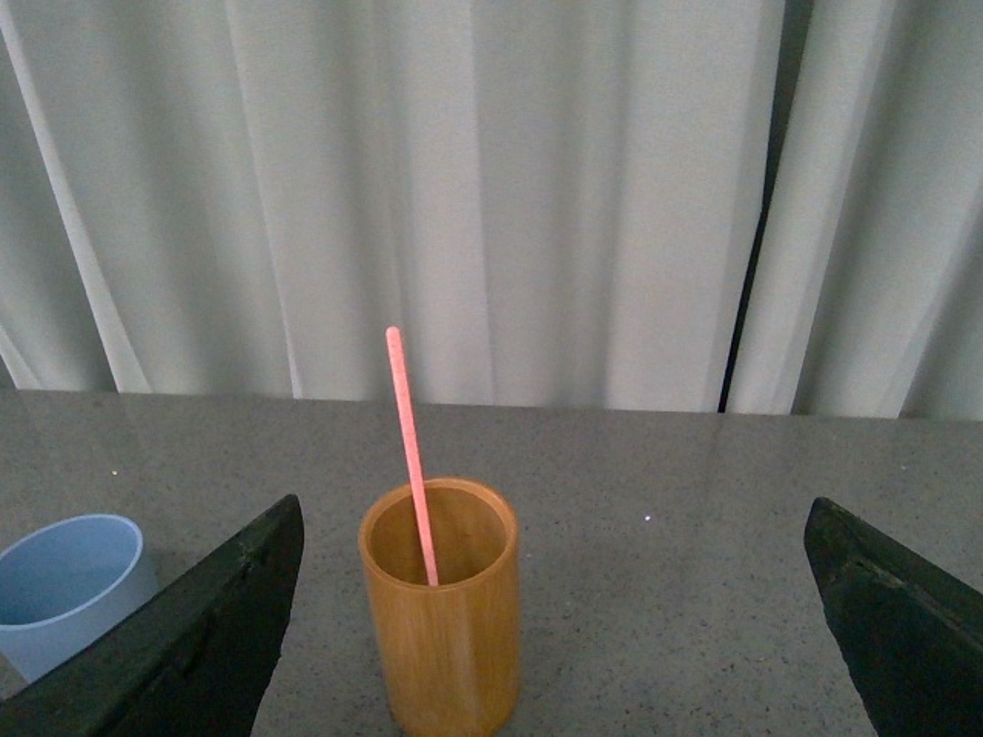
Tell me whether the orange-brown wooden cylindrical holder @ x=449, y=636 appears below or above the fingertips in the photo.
Below.
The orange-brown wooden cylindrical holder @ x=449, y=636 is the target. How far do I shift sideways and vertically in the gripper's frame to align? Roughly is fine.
Left by 29 millimetres and down by 184 millimetres.
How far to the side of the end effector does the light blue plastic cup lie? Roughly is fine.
Left by 259 millimetres.
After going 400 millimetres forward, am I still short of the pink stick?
No.
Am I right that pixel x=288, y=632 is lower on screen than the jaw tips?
Yes.
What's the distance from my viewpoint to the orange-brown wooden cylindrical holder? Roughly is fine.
292 millimetres.
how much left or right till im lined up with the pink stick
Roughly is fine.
Left by 55 millimetres.
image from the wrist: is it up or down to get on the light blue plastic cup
Down.
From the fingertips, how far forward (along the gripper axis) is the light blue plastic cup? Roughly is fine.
180 millimetres.
